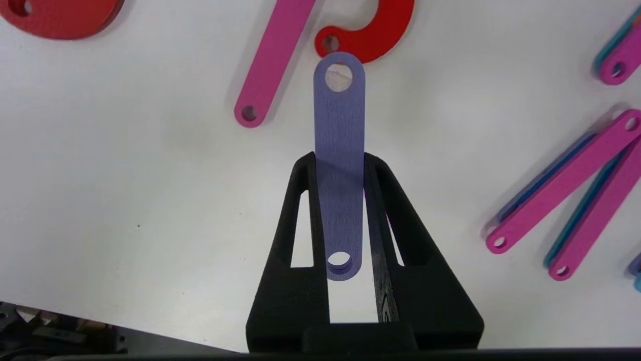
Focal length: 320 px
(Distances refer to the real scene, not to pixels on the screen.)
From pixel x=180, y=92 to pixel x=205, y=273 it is 12.1 centimeters.
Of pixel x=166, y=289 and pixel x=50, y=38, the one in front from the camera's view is pixel x=50, y=38.
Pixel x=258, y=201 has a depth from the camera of 21.0 centimeters.
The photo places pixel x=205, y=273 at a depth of 22.3 centimeters.
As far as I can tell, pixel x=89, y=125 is 18.3 centimeters from the camera.
